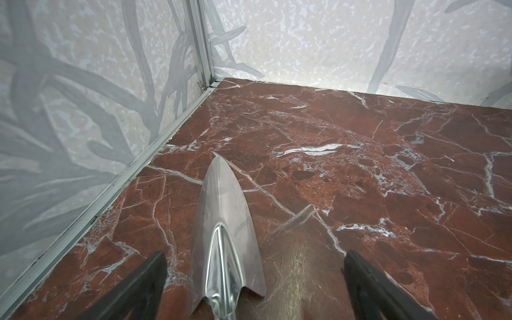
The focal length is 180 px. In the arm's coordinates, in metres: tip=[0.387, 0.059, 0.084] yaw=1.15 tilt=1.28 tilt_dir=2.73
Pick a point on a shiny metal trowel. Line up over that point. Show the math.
Shiny metal trowel: pixel (226, 268)
Going straight down, the gripper lands at: (255, 294)
Gap right in the picture ≈ -0.022 m
Gap up in the picture ≈ 0.014 m
Picture right, in the arm's axes = (cos(yaw), sin(yaw)) = (cos(1.15), sin(1.15)) = (0.408, 0.913)
Picture up, in the arm's axes = (-sin(yaw), cos(yaw)) = (-0.913, 0.408)
Move = gap right × picture right + gap up × picture up = -0.022 × (0.408, 0.913) + 0.014 × (-0.913, 0.408) = (-0.022, -0.014) m
Target = tip + move = (0.387, 0.059) + (-0.022, -0.014) = (0.365, 0.045) m
Distance to move = √((-0.022)² + (-0.014)²) = 0.026 m
Lined up to begin with (within 0.02 m)? 0.026 ≥ 0.02, so no
